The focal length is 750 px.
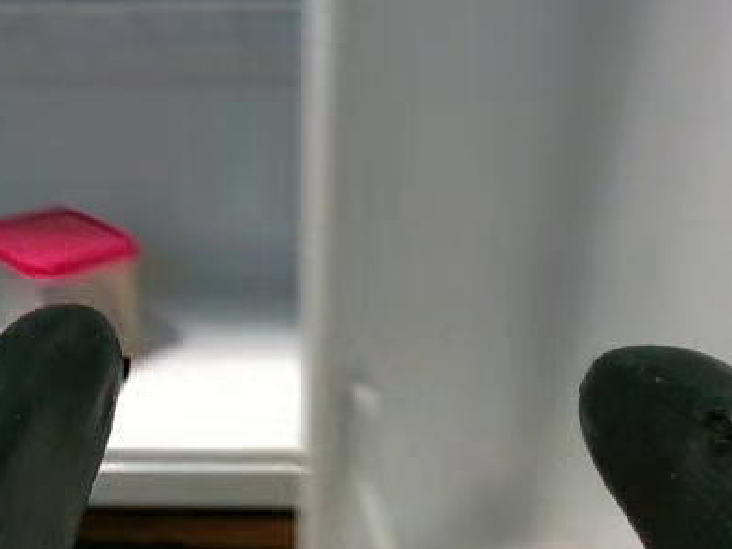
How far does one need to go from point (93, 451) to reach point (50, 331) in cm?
1.5

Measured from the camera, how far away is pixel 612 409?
0.097m

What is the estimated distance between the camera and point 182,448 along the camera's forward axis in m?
0.324

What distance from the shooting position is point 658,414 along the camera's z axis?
3.42 inches

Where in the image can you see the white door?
[448, 237]

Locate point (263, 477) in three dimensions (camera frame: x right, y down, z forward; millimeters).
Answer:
(-45, 89, 324)

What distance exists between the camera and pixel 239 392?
36.4 centimetres

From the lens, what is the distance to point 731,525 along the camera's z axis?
0.074m

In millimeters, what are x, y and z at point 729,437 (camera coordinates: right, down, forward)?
(35, 16, 76)

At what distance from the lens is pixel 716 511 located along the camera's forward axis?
0.250 feet

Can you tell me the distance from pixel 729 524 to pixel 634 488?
0.017 m

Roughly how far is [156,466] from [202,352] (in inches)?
3.43

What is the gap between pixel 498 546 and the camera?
202mm

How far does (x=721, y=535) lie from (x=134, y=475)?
285 mm

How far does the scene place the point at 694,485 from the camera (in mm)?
79
